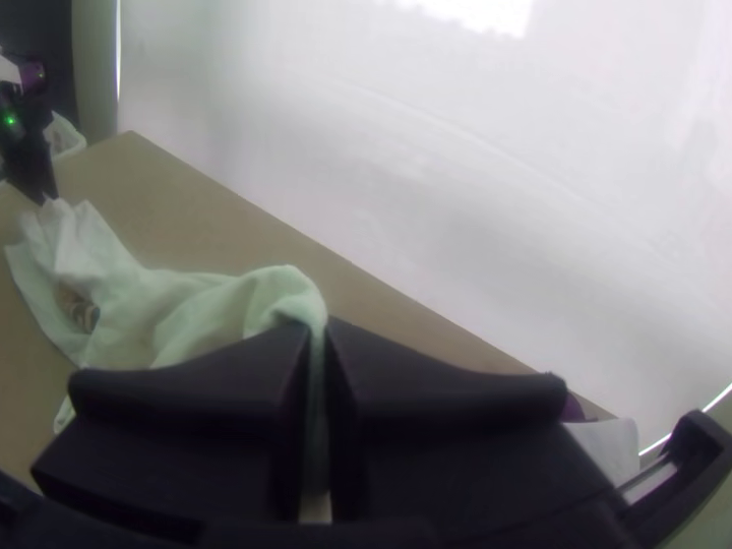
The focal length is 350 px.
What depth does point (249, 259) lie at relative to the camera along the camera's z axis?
486 millimetres

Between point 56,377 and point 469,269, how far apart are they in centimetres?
63.1

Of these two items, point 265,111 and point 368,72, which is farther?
point 265,111

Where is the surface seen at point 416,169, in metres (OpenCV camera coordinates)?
(0.084, -0.167, 0.543)

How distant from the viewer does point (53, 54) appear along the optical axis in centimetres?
80.6

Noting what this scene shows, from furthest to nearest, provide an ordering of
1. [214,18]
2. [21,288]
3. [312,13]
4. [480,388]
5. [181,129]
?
1. [181,129]
2. [214,18]
3. [312,13]
4. [21,288]
5. [480,388]

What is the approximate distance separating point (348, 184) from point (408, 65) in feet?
0.801

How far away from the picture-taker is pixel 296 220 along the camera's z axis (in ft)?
2.387

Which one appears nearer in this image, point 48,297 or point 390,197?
point 48,297

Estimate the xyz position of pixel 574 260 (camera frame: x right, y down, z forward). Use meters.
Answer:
(0.339, -0.012, 0.492)

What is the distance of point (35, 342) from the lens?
0.912ft

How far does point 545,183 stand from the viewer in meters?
0.456

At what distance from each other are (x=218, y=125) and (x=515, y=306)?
730 mm

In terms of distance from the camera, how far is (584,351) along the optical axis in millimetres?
558

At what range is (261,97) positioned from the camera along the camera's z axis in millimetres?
597

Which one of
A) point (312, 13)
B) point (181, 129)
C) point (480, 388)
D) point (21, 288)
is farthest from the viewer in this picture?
point (181, 129)

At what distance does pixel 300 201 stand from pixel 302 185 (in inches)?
1.54

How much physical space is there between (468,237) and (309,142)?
33.3 cm

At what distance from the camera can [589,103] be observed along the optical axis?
0.361 metres

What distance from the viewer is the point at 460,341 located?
1.598 ft

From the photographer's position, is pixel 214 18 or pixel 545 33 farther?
pixel 214 18

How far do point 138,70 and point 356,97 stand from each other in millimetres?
731

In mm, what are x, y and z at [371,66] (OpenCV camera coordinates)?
(17, -322, 477)
